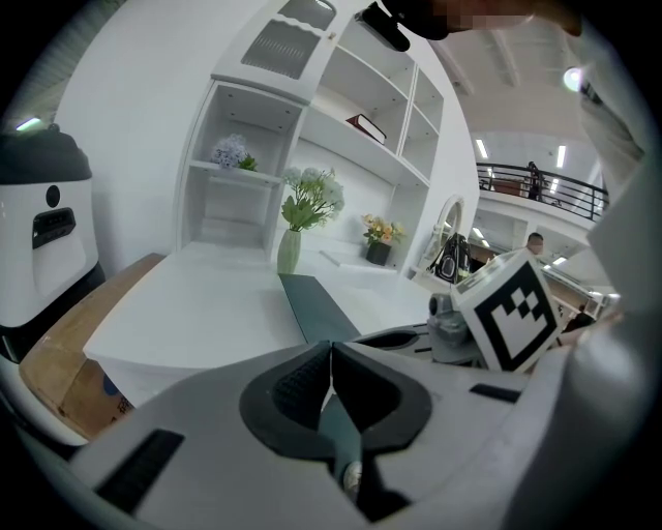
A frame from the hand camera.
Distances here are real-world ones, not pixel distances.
[request] Can you estimate how far the spot at pixel (x=460, y=252) is from the spot at pixel (x=222, y=162)?
[reply] 151.9 cm
[request] Using depth, how far is the spot at pixel (x=464, y=225) from the spot at pixel (x=358, y=284)?
[reply] 205.9 cm
[request] How far off is the spot at pixel (x=287, y=178) from the spot at pixel (x=357, y=353)?
[reply] 33.8 cm
[request] Which one is farther, camera-wise: the spot at pixel (x=358, y=284) or the spot at pixel (x=460, y=252)?
[reply] the spot at pixel (x=460, y=252)
[request] Where along the depth axis is the spot at pixel (x=464, y=225), counting from the camera?
[reply] 162.9 cm
